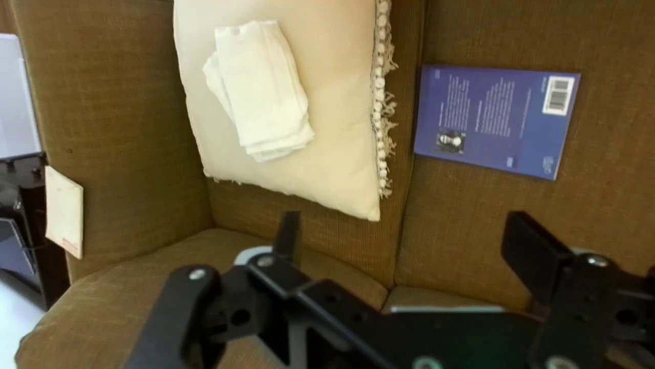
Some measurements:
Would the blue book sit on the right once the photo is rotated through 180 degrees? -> no
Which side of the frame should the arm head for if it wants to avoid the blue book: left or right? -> left
